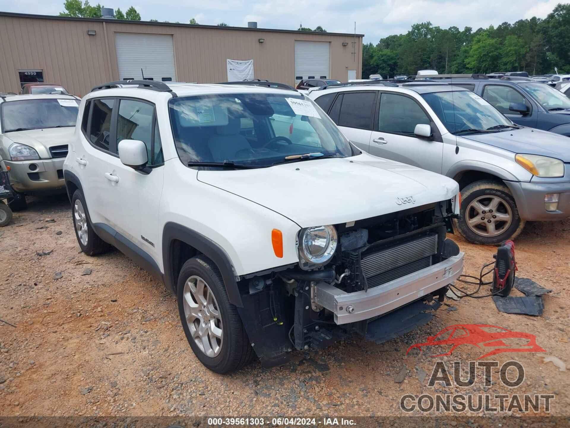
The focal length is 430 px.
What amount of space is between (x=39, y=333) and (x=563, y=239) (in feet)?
19.8

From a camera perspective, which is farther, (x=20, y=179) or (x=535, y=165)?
(x=20, y=179)

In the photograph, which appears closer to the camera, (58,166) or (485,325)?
(485,325)

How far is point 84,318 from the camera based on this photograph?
3.84 meters

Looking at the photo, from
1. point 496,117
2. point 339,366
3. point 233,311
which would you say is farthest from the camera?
point 496,117

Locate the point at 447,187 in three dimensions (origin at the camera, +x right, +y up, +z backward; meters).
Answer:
(1.19, 0.20, -3.12)

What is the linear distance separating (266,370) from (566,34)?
272 ft

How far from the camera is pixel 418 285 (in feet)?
9.05

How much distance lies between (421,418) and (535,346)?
50.3 inches

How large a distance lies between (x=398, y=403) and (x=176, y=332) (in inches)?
73.0

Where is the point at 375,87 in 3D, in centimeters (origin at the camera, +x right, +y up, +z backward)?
(137, 192, -645)

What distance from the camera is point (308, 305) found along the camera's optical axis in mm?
2592

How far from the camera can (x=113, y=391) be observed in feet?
9.51

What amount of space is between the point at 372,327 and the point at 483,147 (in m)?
3.42

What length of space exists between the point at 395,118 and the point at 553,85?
13.2 m

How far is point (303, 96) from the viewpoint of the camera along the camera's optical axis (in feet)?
13.9

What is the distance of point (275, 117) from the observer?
145 inches

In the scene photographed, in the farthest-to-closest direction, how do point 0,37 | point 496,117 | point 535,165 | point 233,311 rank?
point 0,37, point 496,117, point 535,165, point 233,311

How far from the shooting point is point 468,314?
3.76 meters

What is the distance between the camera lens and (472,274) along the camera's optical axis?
451cm

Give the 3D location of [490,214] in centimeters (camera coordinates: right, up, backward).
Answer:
(249, -1, -517)

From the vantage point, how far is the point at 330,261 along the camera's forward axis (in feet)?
8.57
